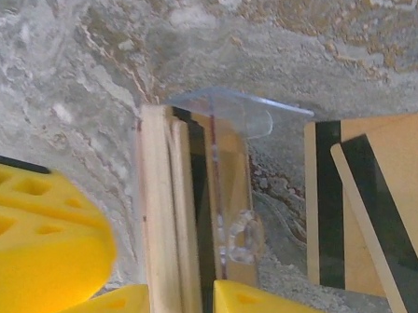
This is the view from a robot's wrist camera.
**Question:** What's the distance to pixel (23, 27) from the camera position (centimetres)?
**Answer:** Roughly 36.7cm.

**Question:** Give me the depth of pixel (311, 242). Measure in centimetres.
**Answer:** Pixel (311, 242) sits about 19.7cm away.

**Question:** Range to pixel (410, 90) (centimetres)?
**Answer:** About 17.2cm.

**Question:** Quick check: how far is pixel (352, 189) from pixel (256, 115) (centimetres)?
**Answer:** Close to 6.6cm.

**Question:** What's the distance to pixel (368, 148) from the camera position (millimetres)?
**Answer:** Estimated at 182mm.

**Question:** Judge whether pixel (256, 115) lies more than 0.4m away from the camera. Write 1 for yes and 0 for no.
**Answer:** 0

